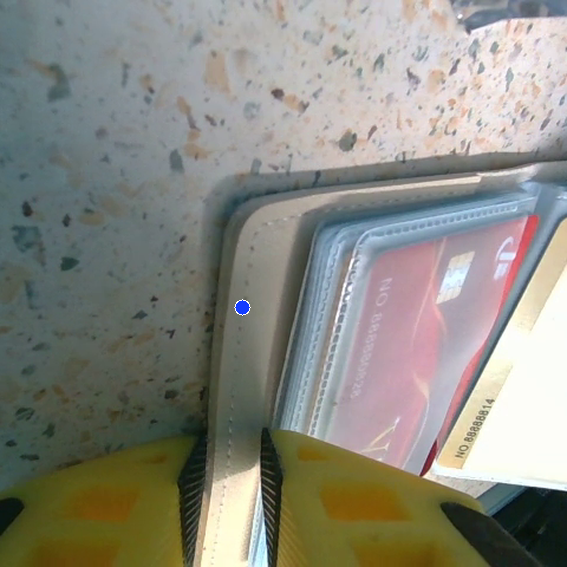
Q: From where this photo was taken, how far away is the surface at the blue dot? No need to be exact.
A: 8 centimeters
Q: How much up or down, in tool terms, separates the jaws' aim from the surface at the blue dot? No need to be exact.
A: up by 4 centimeters
